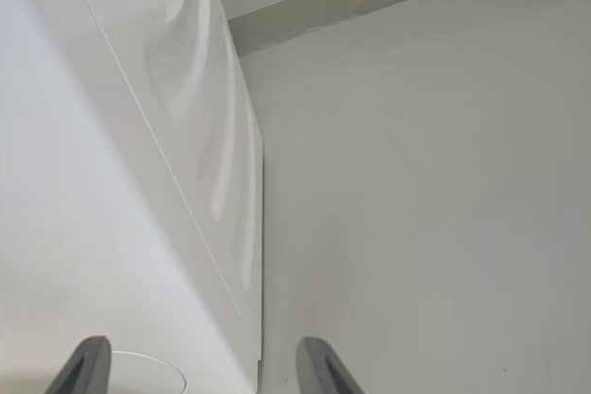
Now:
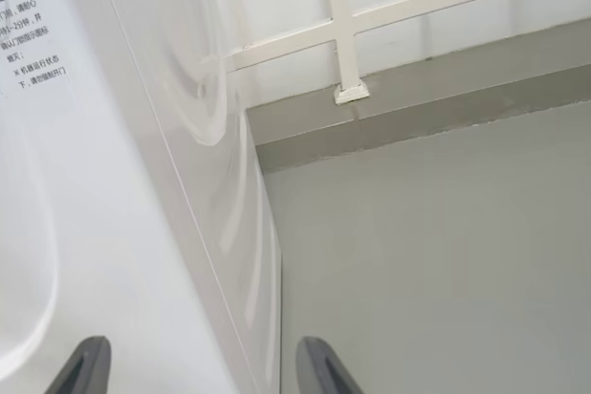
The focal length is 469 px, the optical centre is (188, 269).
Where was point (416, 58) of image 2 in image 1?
out of view
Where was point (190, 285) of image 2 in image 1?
[117, 163]
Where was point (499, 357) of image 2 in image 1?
[514, 243]
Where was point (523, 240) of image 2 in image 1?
[543, 107]
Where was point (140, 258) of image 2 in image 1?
[41, 128]
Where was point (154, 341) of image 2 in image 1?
[87, 246]
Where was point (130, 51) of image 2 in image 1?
out of view
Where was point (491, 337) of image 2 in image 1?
[504, 221]
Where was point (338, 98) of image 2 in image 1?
out of view
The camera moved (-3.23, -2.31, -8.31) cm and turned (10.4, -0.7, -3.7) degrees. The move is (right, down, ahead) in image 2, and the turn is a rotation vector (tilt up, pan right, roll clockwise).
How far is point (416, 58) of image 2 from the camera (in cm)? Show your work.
Same point in image 1: out of view, so can't triangulate
Estimated depth ≈ 98.4 cm
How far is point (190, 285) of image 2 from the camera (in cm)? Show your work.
Same point in image 1: (117, 163)
Lens distortion: small
Without the rotation = (117, 163) rotated by (-10.4, 0.7, 3.7) degrees = (129, 246)
Disparity in x = 129 − 190 = -61 px
Pixels from centre = 129 − 188 = -59 px
Depth = (focal length × move right − pixels from centre × move ahead) / disparity = (469 × (-3.23) − (-59) × (-8.31)) / (-61) = (-1514.87 − 490.29) / (-61) = -2005.16 / (-61) = 32.9 cm
